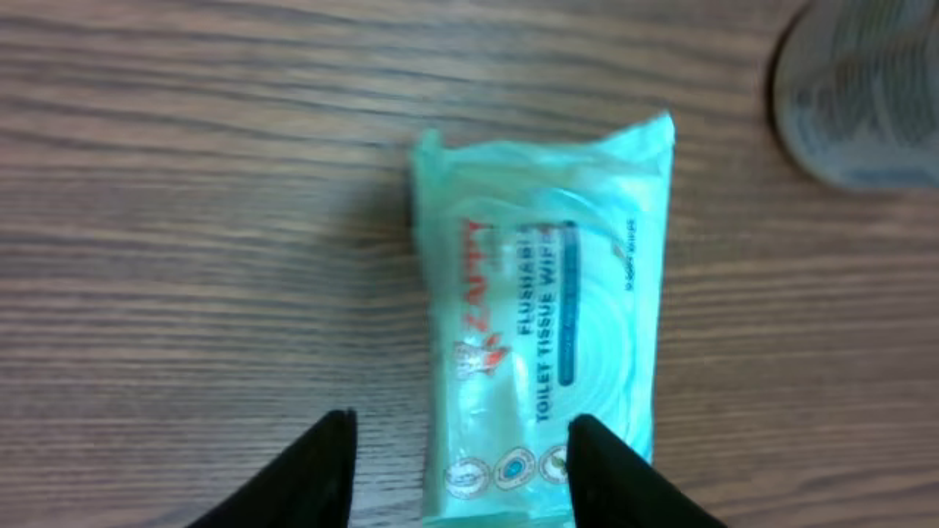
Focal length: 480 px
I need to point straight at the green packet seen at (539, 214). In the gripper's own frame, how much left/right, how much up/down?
It's 2.0 centimeters to the right and 2.9 centimeters up in the gripper's frame.

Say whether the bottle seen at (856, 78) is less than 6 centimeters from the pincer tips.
no

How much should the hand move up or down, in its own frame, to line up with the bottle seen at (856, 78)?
In gripper coordinates, the vertical correction needed to align with the bottle seen at (856, 78) is 6.3 centimeters up.

